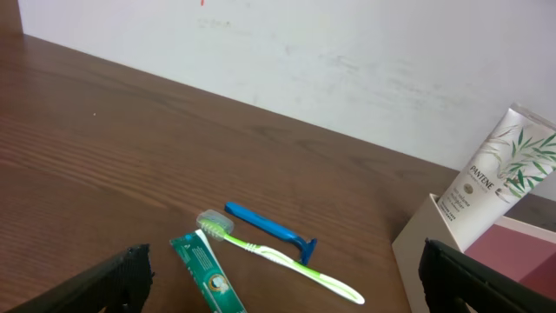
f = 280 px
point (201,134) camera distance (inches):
18
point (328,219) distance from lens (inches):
15
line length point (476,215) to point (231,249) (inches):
10
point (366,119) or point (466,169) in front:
point (466,169)
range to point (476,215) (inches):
10
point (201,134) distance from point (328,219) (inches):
9
